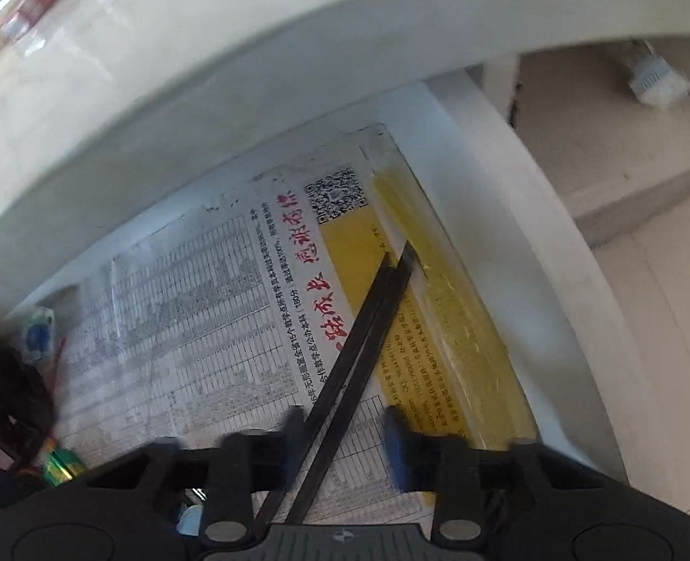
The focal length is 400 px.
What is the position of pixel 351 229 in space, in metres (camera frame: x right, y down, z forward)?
(0.002, -0.020, 0.154)

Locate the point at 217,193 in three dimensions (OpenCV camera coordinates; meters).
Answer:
(-0.058, -0.040, 0.173)

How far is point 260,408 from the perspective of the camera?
0.141m

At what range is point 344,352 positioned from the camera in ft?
0.462

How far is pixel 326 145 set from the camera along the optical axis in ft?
0.553

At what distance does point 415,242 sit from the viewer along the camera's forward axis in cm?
14.8

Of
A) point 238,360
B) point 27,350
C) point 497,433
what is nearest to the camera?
point 497,433

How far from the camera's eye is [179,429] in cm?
14.4

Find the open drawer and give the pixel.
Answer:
(508,229)

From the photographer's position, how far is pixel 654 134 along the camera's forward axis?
0.155m

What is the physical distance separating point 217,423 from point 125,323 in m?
0.067

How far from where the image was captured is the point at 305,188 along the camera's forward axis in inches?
6.45

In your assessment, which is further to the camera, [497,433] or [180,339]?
[180,339]

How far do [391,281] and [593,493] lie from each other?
0.330 ft

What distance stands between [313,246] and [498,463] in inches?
4.14

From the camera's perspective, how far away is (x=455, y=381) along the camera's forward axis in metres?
0.131

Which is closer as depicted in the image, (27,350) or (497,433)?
(497,433)

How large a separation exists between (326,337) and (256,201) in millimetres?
67
